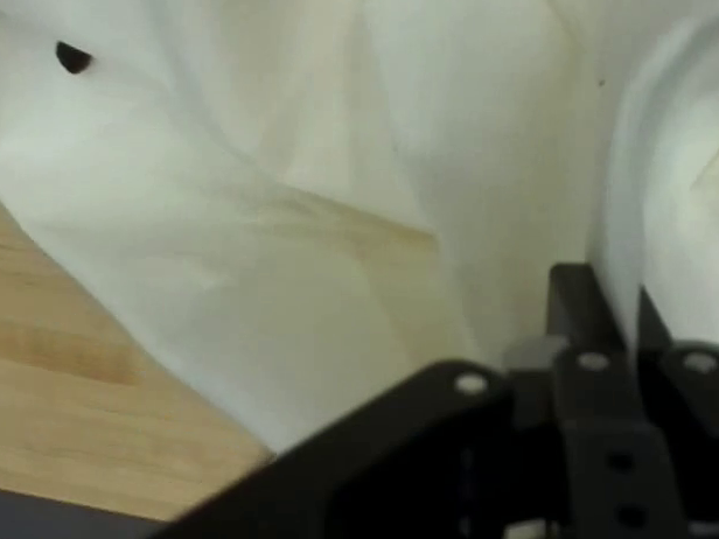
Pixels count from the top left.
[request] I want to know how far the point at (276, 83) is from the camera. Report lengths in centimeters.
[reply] 22.6 cm.
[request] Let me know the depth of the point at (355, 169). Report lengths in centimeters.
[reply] 22.5 cm.
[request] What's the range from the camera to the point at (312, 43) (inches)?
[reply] 8.8 in.
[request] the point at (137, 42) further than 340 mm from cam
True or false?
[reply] False.
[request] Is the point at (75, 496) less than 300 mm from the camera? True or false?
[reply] False.
